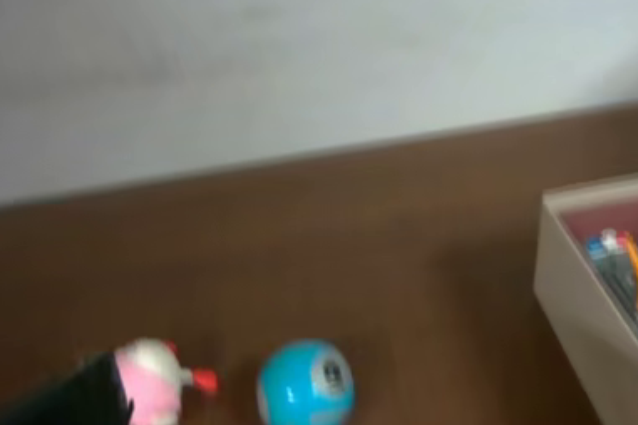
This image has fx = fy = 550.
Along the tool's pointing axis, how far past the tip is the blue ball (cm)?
About 16.4 centimeters.
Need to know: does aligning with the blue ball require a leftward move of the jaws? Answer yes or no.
Yes.
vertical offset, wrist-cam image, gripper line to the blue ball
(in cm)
Down: 16.9 centimeters.
